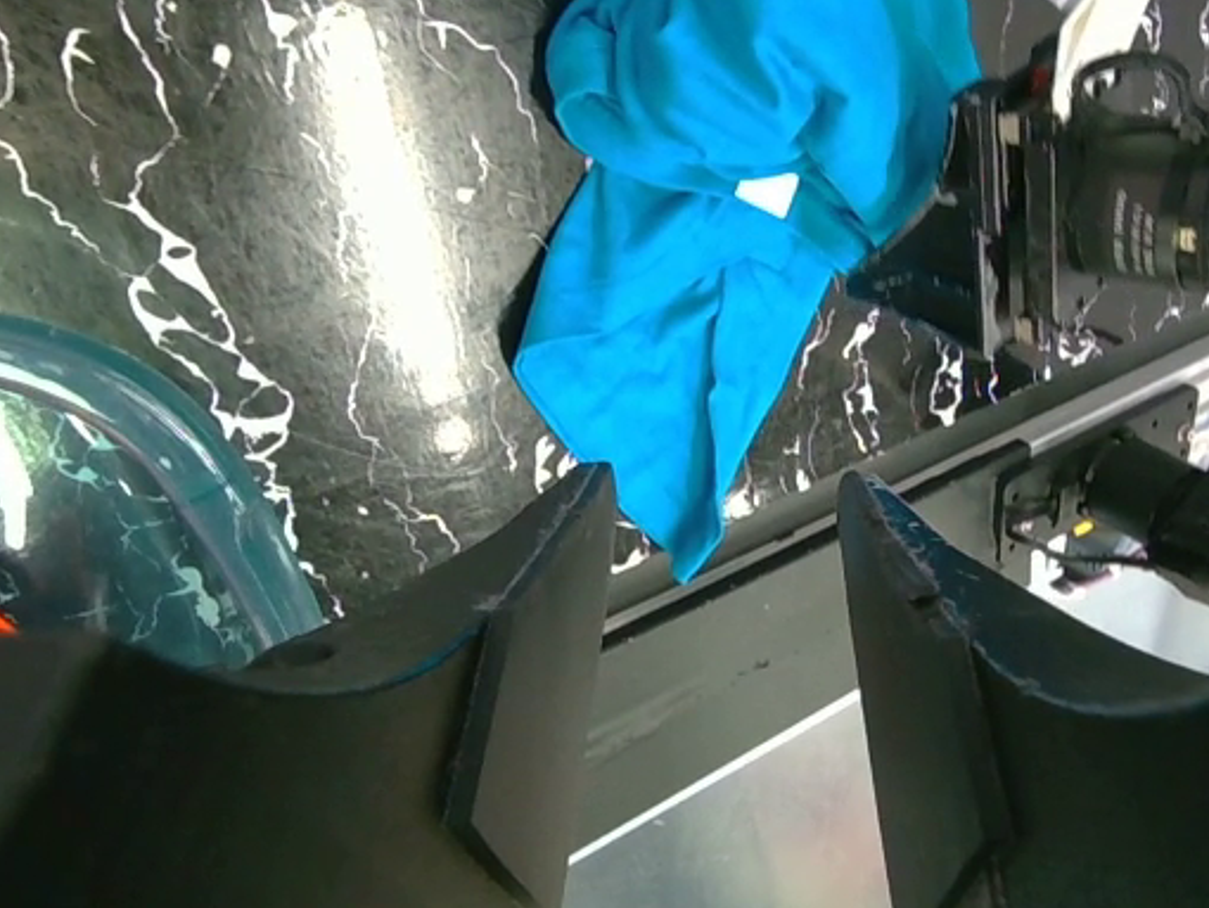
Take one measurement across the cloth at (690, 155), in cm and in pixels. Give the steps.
Actual size ≈ 14.0 cm
Edges: (558, 109), (900, 229)
Apparent size = √((900 − 558)² + (229 − 109)²) = 362 px
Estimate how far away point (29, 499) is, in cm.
30.3
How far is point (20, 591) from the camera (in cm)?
31.0
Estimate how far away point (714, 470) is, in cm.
44.4
